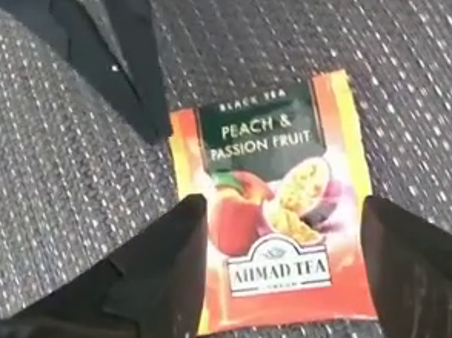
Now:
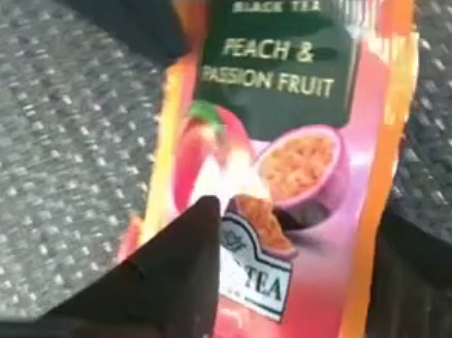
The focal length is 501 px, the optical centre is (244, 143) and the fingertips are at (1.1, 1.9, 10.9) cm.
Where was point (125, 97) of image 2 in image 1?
[140, 182]
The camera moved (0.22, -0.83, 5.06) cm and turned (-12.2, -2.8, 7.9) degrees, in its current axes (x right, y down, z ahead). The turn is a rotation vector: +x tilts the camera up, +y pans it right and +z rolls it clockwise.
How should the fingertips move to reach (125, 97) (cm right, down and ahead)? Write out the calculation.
Match in image 1: (140, 182)
Lens distortion: small
Without the rotation = (140, 182) rotated by (12.2, 2.8, -7.9) degrees = (164, 88)
Shift in x = 164 - 125 = 39 px
Pixels from centre = 164 - 244 = -80 px
Depth = (focal length * move right - pixels from centre * move ahead) / shift = (501 * 0.22 - (-80) * 5.06) / 39 = (110.22 - (-404.8)) / 39 = 515.02 / 39 = 13.2 cm
Right of the camera = (x - centre x) * depth / focal length = (125 - 244) * 13.2 / 501 = -3.1 cm
Down from the camera = (y - centre y) * depth / focal length = (97 - 143) * 13.2 / 501 = -1.2 cm
Offset = (right, down, depth) - fingertips = (-3.1, -1.2, 13.2) - (1.1, 1.9, 10.9) = (-4.2, -3.1, 2.3) cm
Between the fingers? no
